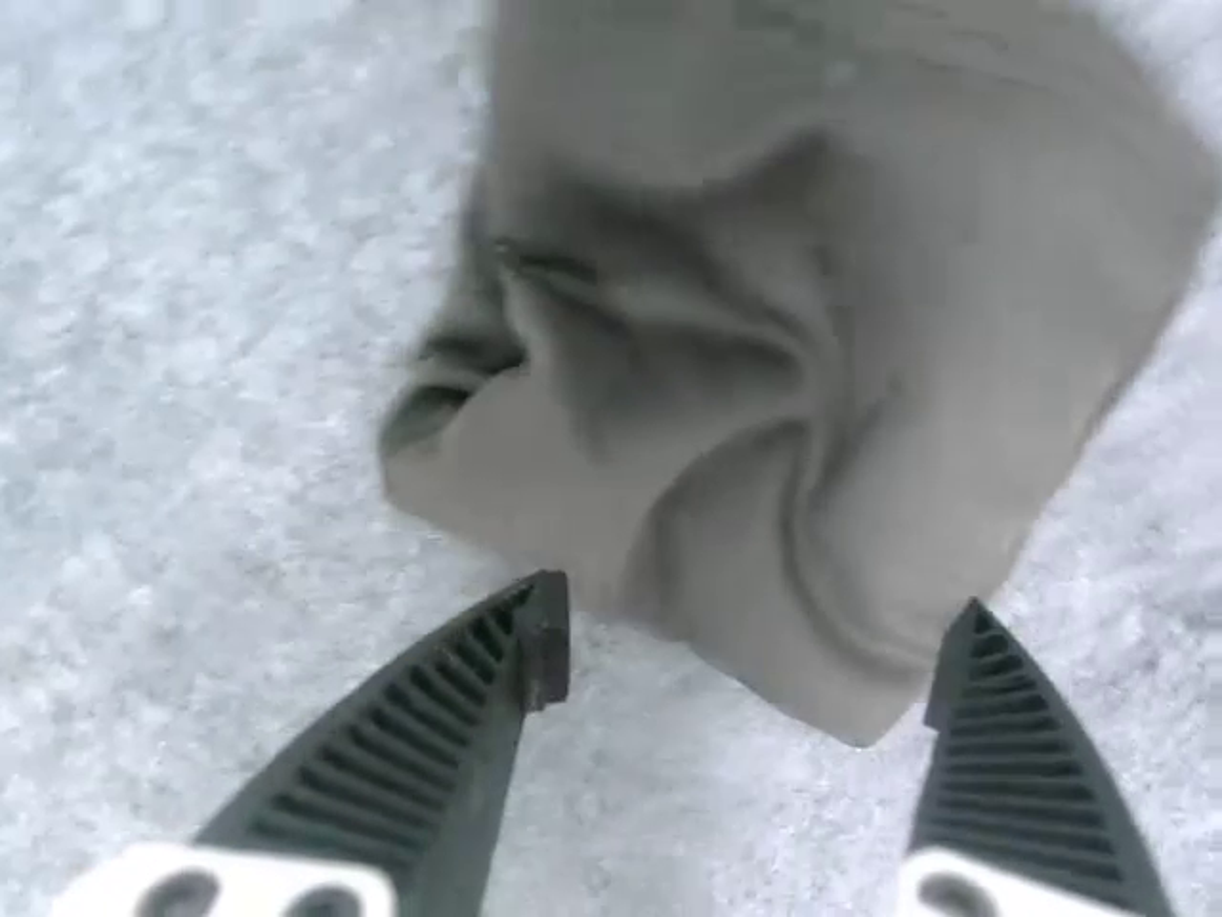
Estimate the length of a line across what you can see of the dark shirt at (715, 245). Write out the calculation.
Physical span ~ 15.7 cm
Endpoints: (487, 124), (1086, 441)
Span in the image = sqrt((1086 - 487)**2 + (441 - 124)**2) = 678 px
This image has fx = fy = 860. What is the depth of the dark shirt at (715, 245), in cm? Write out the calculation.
Distance = focal length * physical span / span in the image = 860 * 15.7 / 678 = 19.9 cm
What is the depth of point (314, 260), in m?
0.202
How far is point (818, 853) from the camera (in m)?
0.237
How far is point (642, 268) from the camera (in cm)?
19.1
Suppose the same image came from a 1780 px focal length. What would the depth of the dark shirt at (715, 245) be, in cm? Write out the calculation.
Distance = focal length * physical span / span in the image = 1780 * 15.7 / 678 = 41.2 cm
